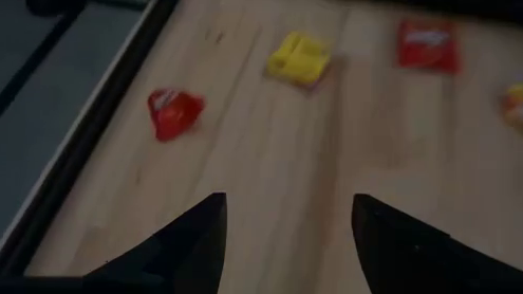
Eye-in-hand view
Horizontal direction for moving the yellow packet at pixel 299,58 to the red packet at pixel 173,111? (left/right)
Left.

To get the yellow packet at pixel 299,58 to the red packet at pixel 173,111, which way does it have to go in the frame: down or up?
Down.

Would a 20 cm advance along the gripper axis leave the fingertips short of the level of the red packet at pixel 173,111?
Yes.

